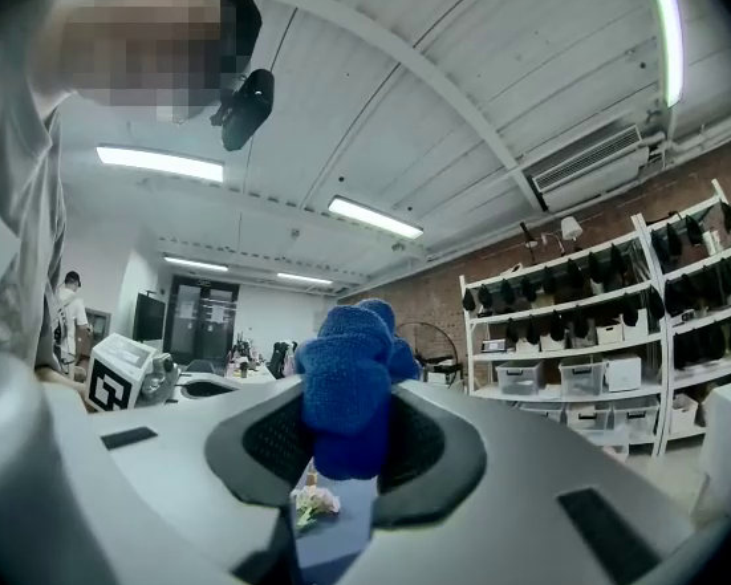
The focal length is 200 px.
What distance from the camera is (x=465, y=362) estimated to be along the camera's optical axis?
293.6 cm

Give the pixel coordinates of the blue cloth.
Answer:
(349, 389)

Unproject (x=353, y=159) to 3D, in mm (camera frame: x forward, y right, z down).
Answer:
(1725, -100, -1293)

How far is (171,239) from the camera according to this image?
2.816m

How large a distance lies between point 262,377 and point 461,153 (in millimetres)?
3387

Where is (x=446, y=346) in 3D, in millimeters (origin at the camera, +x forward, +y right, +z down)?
(3252, 1359, 918)

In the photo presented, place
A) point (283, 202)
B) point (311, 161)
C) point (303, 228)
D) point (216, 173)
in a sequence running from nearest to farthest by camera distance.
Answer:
point (216, 173) < point (311, 161) < point (283, 202) < point (303, 228)

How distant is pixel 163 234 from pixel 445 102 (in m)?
4.624

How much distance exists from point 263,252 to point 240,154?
252.5cm

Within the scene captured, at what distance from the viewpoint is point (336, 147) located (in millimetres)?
1568

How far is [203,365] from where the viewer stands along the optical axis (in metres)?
2.452

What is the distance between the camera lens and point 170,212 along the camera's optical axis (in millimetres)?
2081

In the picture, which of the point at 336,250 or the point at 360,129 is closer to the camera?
the point at 360,129

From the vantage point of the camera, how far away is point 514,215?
250.4 cm

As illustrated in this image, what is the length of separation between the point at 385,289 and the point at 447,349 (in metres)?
1.987

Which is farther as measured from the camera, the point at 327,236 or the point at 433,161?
the point at 327,236

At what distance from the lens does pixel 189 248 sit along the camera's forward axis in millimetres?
3133

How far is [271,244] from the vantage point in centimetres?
345.5
